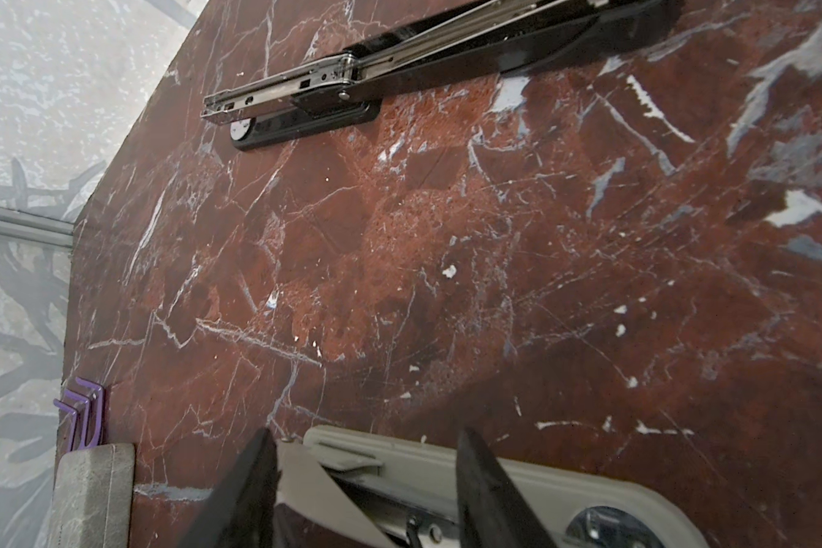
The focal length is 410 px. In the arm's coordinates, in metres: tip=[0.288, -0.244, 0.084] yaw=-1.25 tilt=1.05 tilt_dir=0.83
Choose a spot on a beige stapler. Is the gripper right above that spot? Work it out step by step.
Beige stapler: at (557, 491)
Going straight down, the gripper lands at: (497, 434)
Gap right in the image ≈ 0.021 m
Gap up in the image ≈ -0.013 m
Image right, in the arm's axes = (cos(yaw), sin(yaw)) = (cos(-1.25), sin(-1.25)) = (0.315, -0.949)
Image up, in the arm's axes = (-sin(yaw), cos(yaw)) = (0.949, 0.315)
Move = gap right × image right + gap up × image up = 0.021 × (0.315, -0.949) + (-0.013) × (0.949, 0.315) = (-0.006, -0.024) m
Goal = tip + move = (0.288, -0.244) + (-0.006, -0.024) = (0.282, -0.268) m
Distance to move = √((-0.006)² + (-0.024)²) = 0.025 m
Lined up (within 0.02 m)? 0.025 ≥ 0.02, so no
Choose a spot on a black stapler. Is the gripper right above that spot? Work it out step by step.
Black stapler: at (444, 35)
Going straight down, the gripper lands at: (497, 434)
Gap right in the image ≈ 0.009 m, after correcting for the viewing angle (in raw pixels, the point is left of the landing spot)
Gap up in the image ≈ 0.148 m
Image right, in the arm's axes = (cos(yaw), sin(yaw)) = (cos(-1.25), sin(-1.25)) = (0.315, -0.949)
Image up, in the arm's axes = (-sin(yaw), cos(yaw)) = (0.949, 0.315)
Move = gap right × image right + gap up × image up = 0.009 × (0.315, -0.949) + 0.148 × (0.949, 0.315) = (0.143, 0.038) m
Goal = tip + move = (0.288, -0.244) + (0.143, 0.038) = (0.431, -0.206) m
Distance to move = √(0.143² + 0.038²) = 0.148 m
Lined up (within 0.02 m)? 0.148 ≥ 0.02, so no
